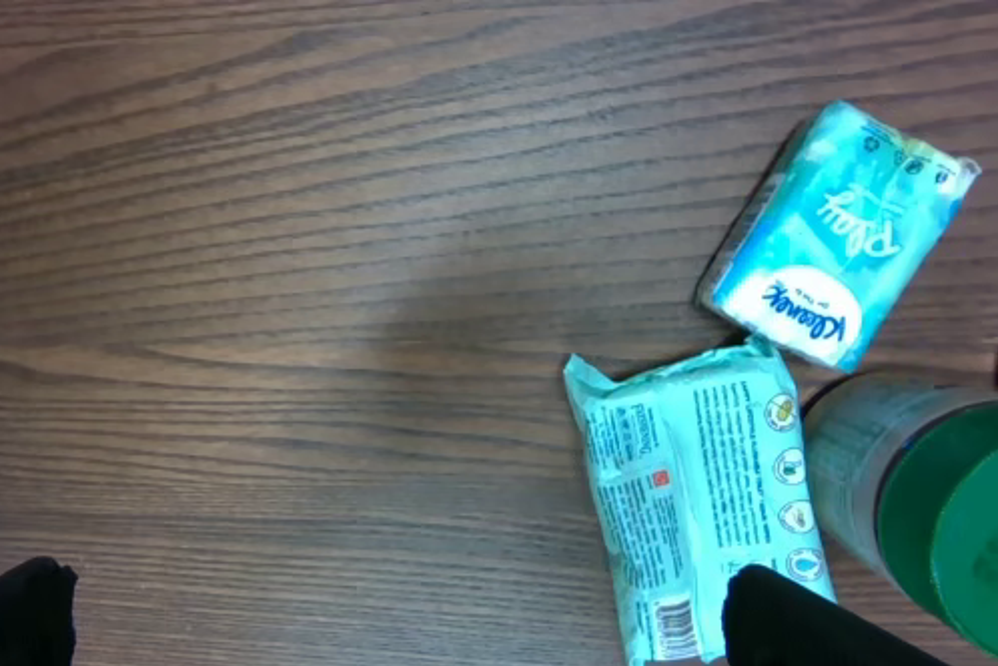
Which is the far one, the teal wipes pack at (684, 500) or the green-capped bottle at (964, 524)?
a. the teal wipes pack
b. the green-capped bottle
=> a. the teal wipes pack
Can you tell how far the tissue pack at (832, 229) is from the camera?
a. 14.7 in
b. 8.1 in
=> b. 8.1 in
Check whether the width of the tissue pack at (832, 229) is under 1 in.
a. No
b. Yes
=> a. No
